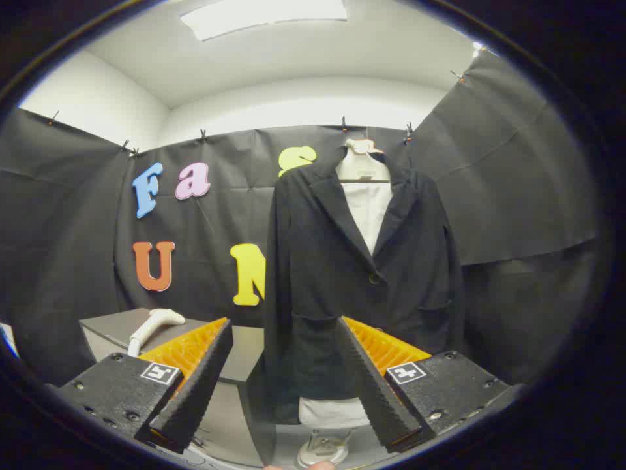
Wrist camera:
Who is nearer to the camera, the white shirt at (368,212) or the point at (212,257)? the white shirt at (368,212)
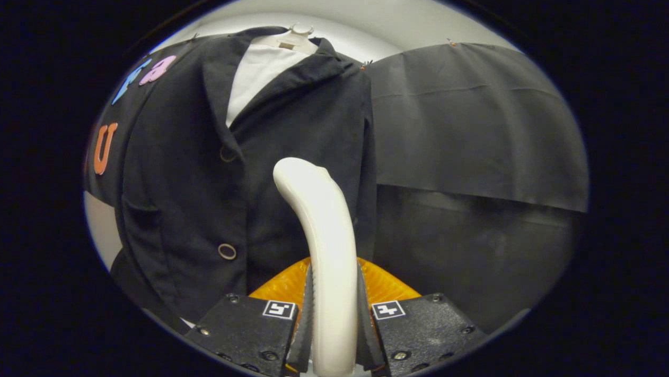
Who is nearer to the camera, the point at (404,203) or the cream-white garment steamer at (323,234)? the cream-white garment steamer at (323,234)
